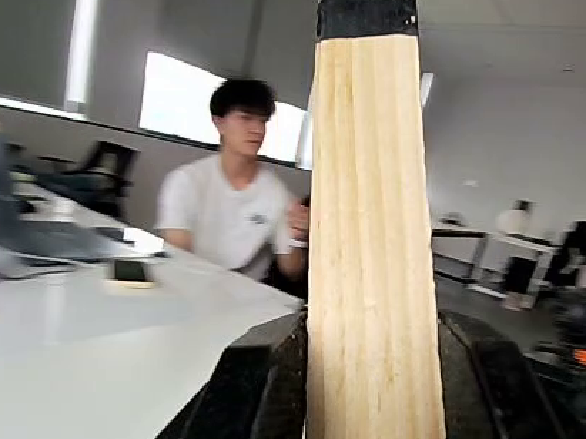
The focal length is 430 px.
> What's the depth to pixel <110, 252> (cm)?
Pixel <110, 252> sits about 105.1 centimeters away.
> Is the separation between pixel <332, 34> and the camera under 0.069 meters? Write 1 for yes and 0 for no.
0
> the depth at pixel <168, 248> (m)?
Pixel <168, 248> sits about 1.214 meters away.
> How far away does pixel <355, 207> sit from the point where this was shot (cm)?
About 9.9 centimeters from the camera.
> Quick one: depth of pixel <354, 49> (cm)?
Roughly 11.8 centimeters from the viewpoint.
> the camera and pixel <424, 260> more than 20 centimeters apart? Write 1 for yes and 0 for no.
0
